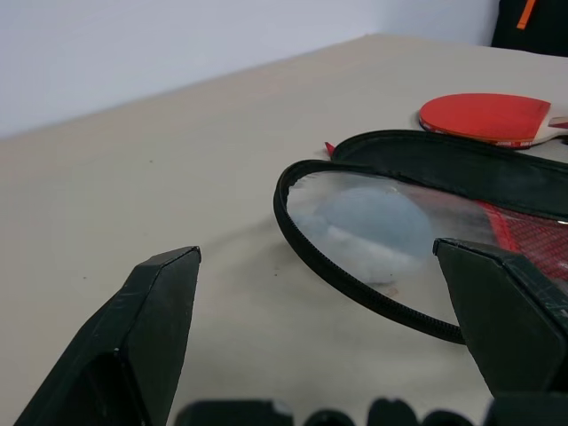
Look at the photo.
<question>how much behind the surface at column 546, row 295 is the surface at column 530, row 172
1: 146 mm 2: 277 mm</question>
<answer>2: 277 mm</answer>
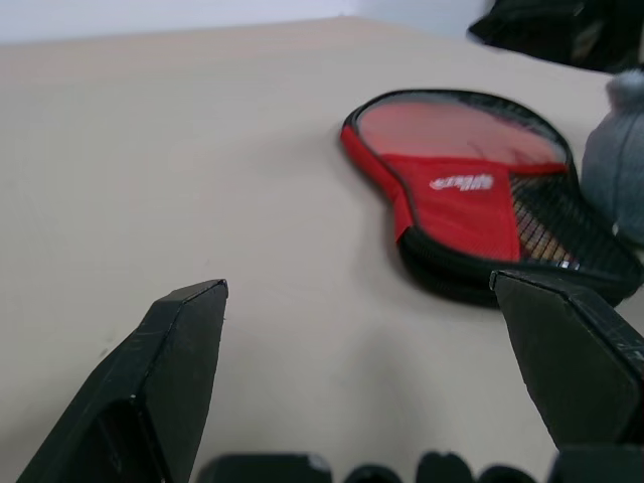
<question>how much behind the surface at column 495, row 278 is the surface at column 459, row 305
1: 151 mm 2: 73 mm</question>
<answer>2: 73 mm</answer>
